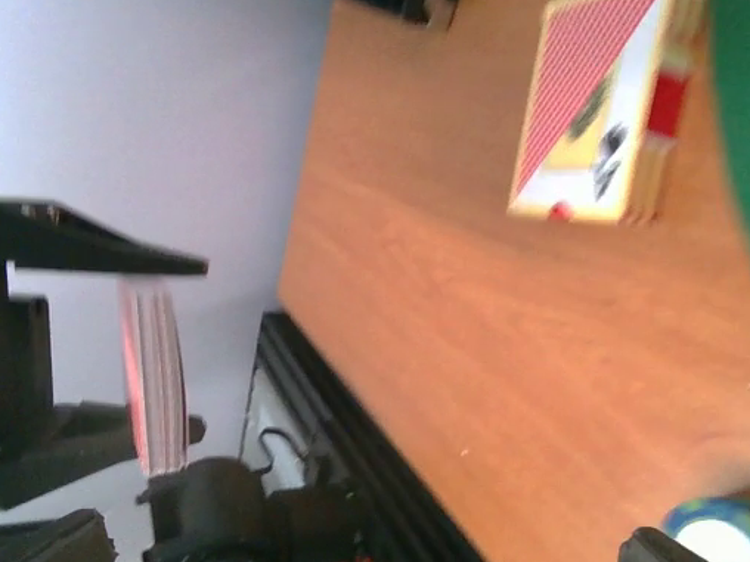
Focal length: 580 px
Align with the red diamond-patterned card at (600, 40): left or right? It's right for the red diamond-patterned card.
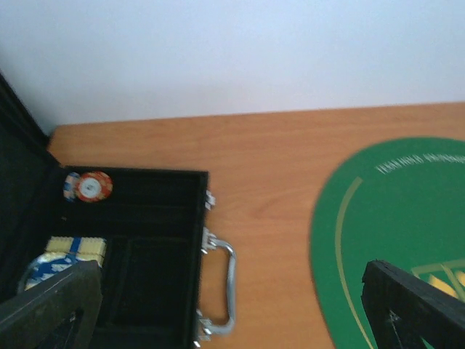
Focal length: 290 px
Align with the black case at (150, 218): left or right? It's left for the black case.
